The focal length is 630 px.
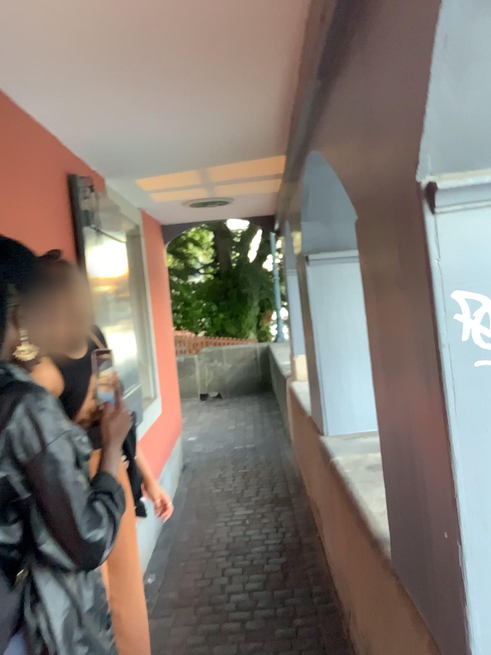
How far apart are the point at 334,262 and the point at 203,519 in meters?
2.05

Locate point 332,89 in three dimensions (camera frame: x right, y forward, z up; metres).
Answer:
(0.21, 1.52, 0.58)

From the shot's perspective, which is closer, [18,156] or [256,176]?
[18,156]

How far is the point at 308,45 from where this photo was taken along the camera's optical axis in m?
1.73

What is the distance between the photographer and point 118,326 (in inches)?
171

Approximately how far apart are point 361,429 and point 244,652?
1.11 metres

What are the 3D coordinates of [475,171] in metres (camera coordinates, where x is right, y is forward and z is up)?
(0.39, 1.06, 0.27)

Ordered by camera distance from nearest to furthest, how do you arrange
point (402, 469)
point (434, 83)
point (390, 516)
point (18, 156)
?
point (434, 83) < point (402, 469) < point (390, 516) < point (18, 156)

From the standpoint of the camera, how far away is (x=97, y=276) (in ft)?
13.6

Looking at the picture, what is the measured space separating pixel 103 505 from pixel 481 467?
2.30ft

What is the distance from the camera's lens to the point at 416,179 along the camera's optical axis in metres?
1.07

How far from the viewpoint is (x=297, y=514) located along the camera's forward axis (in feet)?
13.5

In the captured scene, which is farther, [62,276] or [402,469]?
[62,276]

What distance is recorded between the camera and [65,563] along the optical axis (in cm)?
116

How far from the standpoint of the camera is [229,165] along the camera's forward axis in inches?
133

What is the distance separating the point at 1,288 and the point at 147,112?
1312 mm

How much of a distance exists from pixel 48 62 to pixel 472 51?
1.30m

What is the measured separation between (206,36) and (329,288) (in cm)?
173

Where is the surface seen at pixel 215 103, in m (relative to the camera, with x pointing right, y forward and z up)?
(-0.11, 2.28, 0.82)

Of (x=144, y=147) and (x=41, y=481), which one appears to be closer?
(x=41, y=481)

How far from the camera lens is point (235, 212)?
4693mm

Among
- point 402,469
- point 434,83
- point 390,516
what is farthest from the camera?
point 390,516

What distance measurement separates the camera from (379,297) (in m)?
1.37
